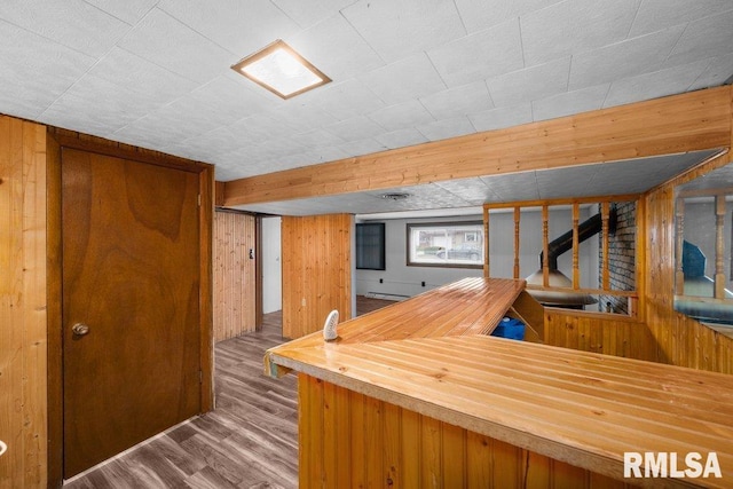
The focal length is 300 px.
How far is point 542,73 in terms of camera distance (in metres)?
1.37

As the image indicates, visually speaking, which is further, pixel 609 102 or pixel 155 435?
pixel 155 435

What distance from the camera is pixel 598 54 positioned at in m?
1.23

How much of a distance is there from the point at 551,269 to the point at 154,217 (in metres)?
4.82

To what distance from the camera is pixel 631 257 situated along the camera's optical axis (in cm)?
351

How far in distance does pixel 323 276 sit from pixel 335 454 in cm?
379

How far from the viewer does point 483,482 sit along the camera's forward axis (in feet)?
2.92

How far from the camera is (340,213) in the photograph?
4730 mm

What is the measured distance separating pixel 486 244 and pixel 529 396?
3.33 meters

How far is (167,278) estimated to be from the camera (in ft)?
8.18

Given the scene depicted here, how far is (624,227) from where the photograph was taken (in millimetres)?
3791

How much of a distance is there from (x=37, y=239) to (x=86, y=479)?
1.62 m

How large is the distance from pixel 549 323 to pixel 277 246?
5225 mm

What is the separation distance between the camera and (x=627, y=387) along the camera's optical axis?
901 millimetres

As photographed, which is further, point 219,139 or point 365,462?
point 219,139

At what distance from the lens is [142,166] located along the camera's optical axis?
7.64 feet

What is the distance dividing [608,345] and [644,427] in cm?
342

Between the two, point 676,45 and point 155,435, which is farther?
point 155,435

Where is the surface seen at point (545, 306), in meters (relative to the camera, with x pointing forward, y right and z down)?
(4.00, 2.40, 0.83)

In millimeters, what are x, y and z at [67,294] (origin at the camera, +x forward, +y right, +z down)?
(1971, -1976, 332)

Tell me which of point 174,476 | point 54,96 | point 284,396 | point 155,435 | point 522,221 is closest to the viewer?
point 54,96

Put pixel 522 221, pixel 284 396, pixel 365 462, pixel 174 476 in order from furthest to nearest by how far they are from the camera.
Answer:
pixel 522 221 > pixel 284 396 > pixel 174 476 > pixel 365 462

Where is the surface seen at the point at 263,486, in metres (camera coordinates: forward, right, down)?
(1.93, -0.66, 1.56)
